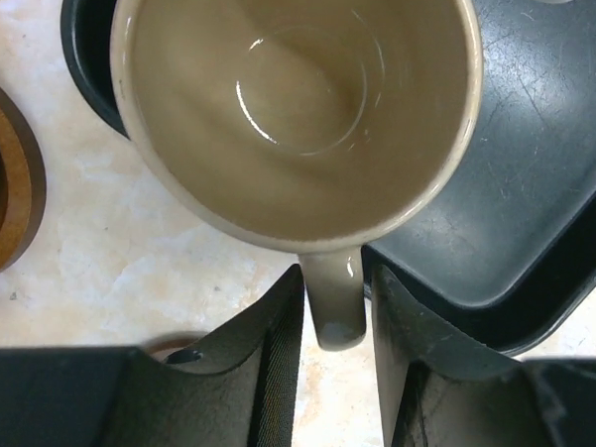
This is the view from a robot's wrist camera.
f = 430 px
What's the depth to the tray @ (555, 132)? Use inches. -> About 7.3 inches from the camera.
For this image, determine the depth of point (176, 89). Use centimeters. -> 11.7 centimeters, roughly.
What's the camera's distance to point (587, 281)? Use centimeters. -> About 18.1 centimeters.
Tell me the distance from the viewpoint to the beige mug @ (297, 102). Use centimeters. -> Somewhere near 16.1 centimeters.
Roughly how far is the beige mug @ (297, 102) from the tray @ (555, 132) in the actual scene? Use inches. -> About 4.8 inches.
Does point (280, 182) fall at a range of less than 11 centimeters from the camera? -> no
